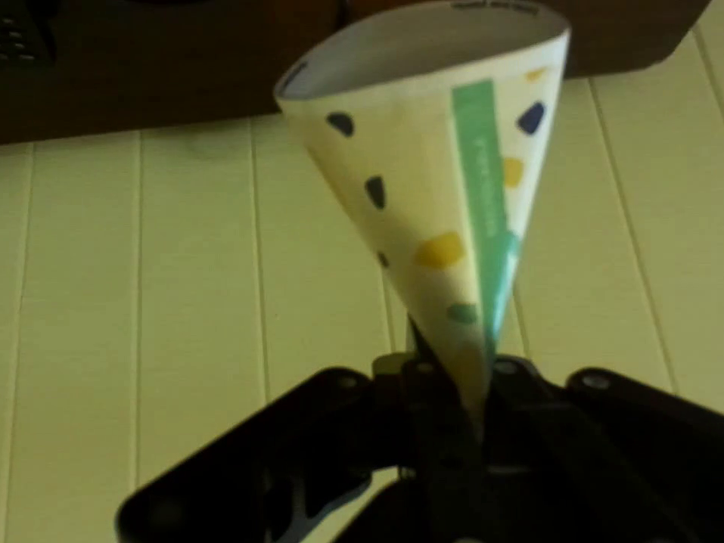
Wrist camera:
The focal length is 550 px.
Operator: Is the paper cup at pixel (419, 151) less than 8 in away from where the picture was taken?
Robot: yes
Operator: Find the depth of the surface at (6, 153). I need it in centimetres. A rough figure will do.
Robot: 39 cm or so.
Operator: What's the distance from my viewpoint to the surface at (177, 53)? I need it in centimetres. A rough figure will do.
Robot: Looks like 31 cm.
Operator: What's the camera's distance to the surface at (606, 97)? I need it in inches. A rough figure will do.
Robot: 15 in from the camera.
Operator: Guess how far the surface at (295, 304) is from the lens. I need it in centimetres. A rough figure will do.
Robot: Somewhere near 36 cm.
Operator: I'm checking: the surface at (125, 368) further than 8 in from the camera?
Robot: yes
